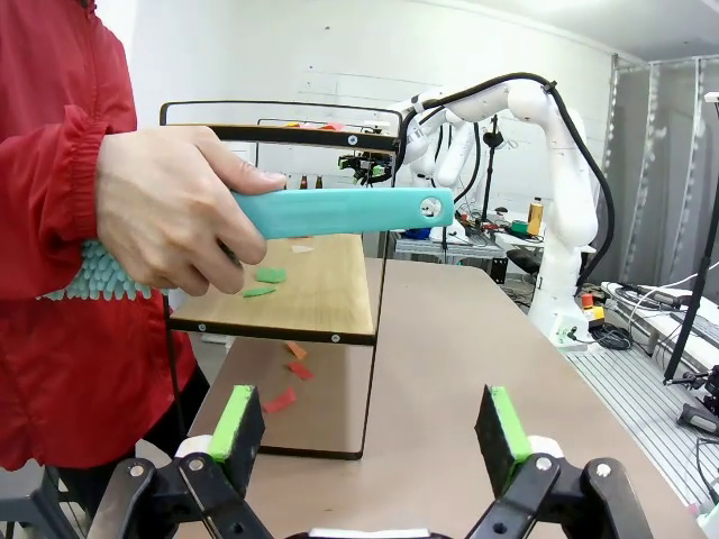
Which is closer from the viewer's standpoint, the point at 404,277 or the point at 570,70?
the point at 404,277

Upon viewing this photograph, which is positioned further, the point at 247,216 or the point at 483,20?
the point at 483,20

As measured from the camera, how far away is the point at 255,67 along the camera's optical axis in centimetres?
314.8

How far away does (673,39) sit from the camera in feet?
7.61

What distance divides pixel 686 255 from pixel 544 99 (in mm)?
2740

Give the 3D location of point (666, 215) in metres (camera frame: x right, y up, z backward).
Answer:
(2.516, 0.514, -2.714)

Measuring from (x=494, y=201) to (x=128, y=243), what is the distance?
3.65 metres

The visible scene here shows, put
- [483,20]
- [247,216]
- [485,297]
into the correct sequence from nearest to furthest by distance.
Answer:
[247,216]
[485,297]
[483,20]

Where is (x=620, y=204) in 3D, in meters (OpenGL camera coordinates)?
(2.412, 0.676, -3.279)

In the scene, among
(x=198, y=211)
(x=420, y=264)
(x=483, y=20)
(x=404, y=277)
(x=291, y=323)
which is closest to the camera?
(x=198, y=211)

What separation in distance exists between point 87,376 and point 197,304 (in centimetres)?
25.1

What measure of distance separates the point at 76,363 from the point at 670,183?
147.46 inches

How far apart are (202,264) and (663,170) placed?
369.4cm

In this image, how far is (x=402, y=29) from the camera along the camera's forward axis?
3099 mm

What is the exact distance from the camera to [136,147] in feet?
0.71

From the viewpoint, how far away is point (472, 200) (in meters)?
3.12

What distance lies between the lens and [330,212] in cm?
25.5

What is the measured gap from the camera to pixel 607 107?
3.29 metres

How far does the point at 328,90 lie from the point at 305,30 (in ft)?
1.94

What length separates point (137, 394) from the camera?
0.56 metres

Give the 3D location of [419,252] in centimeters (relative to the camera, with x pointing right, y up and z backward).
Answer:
(29.3, 13.1, -214.9)

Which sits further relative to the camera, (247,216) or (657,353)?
(657,353)

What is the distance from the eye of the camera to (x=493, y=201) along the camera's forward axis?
11.645 ft
